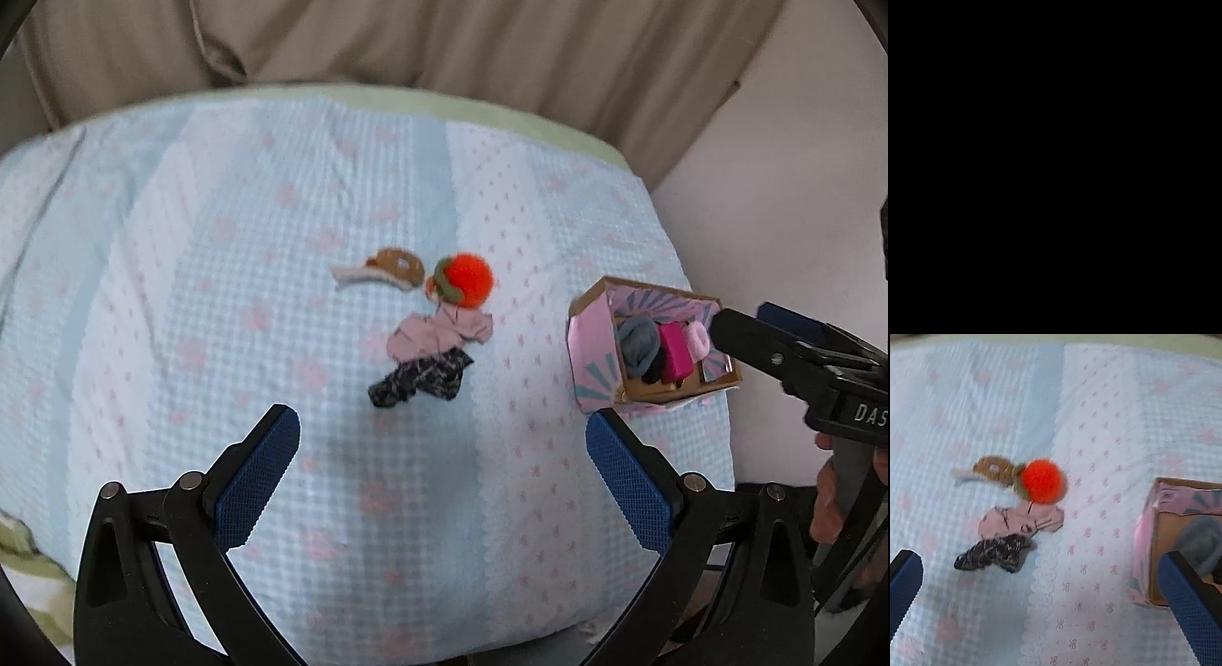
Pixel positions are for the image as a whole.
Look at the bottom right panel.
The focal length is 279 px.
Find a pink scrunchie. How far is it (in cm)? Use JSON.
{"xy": [1022, 520], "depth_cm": 44.0}
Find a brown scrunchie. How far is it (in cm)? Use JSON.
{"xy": [993, 467], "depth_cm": 48.2}
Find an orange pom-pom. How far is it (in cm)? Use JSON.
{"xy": [1043, 481], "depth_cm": 45.0}
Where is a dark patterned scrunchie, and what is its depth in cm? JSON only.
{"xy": [995, 552], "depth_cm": 40.6}
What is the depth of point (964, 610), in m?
0.389
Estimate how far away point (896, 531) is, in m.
0.471
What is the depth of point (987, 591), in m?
0.402
